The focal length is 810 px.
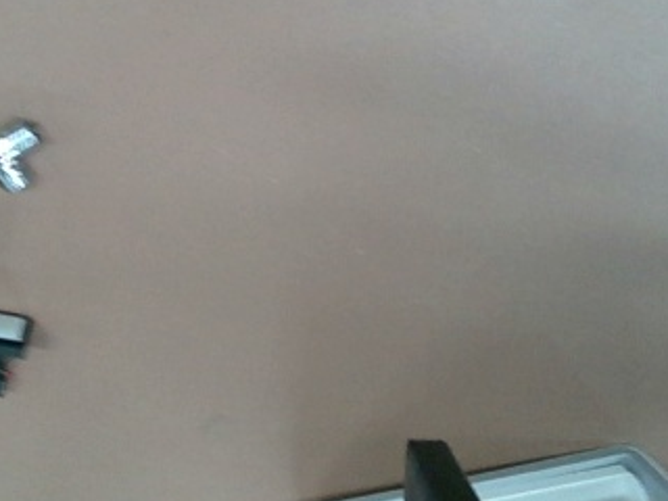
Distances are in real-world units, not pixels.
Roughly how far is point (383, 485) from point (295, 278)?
203 millimetres

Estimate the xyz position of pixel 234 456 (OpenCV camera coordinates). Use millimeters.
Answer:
(-79, 161, 646)

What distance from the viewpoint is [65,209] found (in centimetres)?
54.0

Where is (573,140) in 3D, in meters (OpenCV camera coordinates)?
(0.170, -0.080, 0.605)

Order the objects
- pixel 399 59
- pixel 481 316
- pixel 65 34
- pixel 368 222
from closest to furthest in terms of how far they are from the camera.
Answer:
pixel 65 34, pixel 399 59, pixel 368 222, pixel 481 316

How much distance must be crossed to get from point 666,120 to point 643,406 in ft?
0.793

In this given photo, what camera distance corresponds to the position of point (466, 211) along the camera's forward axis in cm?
60.9

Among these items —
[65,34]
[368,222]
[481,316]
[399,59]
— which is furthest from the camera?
[481,316]

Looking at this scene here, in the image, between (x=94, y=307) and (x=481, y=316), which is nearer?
(x=94, y=307)

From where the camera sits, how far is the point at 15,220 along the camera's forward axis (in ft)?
1.755

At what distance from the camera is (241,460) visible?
0.649 m

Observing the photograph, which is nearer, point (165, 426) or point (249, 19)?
point (249, 19)

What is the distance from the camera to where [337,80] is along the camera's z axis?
548mm

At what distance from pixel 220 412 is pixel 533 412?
0.254m

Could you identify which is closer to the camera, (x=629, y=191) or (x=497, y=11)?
(x=497, y=11)

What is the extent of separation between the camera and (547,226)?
24.74 inches

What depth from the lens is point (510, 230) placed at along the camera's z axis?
2.042 feet

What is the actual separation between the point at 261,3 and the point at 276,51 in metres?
0.033

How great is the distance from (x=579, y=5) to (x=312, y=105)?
0.639 feet

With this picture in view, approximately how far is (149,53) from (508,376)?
378 mm

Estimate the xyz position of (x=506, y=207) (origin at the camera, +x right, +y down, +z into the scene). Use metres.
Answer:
(0.124, -0.032, 0.615)

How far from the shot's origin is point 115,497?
638 mm

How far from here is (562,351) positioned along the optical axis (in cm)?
67.5
